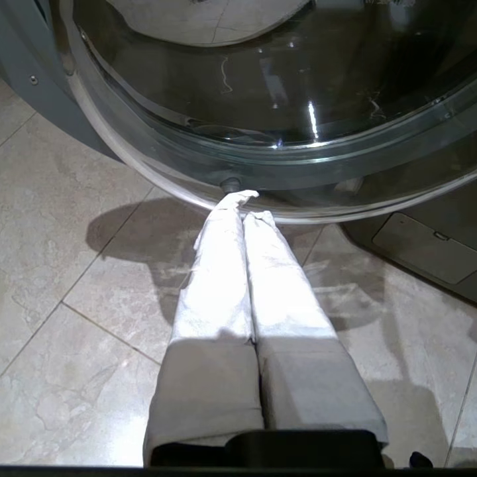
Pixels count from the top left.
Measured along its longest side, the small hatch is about 16.0 centimeters.
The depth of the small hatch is 71.5 centimeters.
